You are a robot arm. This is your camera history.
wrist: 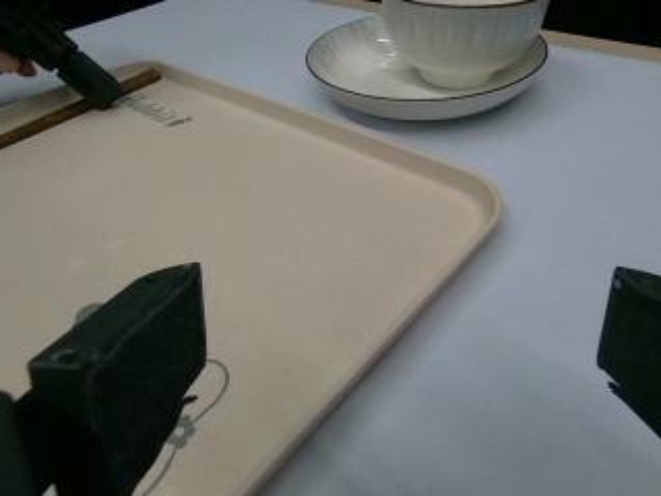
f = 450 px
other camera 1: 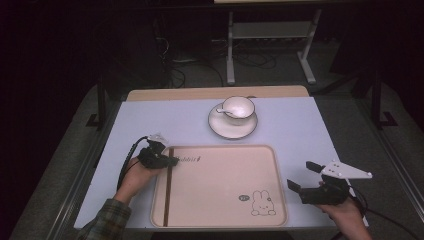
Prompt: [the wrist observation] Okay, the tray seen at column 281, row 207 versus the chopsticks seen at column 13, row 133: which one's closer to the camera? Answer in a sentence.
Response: The tray is the nearer one.

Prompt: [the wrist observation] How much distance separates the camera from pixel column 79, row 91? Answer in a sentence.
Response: It's 0.364 metres away.

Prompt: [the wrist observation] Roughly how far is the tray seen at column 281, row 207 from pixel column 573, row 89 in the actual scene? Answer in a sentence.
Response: My estimate is 0.232 metres.

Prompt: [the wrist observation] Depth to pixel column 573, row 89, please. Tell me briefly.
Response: About 0.315 metres.

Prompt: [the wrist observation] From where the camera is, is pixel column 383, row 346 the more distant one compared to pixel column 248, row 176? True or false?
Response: False.

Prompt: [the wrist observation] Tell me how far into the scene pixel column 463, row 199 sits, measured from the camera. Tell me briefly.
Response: Around 0.239 metres.

